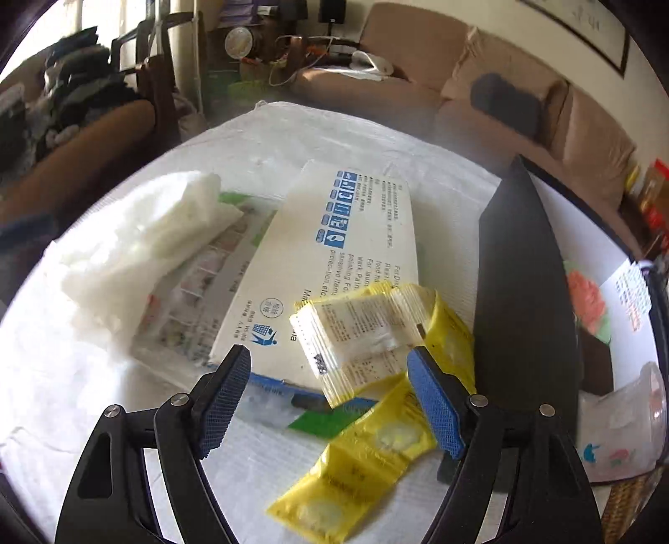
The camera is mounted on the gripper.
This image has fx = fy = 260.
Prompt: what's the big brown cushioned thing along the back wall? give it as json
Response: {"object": "couch"}

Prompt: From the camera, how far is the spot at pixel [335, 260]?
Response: ~19.8 cm

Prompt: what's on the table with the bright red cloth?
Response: the table cover is white, not red

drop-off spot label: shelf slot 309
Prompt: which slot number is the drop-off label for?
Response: slot 309

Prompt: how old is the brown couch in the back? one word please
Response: unknown

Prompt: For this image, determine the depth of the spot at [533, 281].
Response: ~13.3 cm

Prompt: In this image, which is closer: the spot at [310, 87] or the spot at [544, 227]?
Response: The spot at [544, 227]

